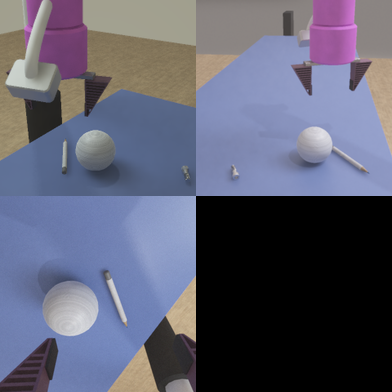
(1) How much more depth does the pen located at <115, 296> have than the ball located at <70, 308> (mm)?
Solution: 56 mm.
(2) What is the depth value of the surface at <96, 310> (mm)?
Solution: 194 mm.
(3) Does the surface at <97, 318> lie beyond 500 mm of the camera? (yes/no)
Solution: No.
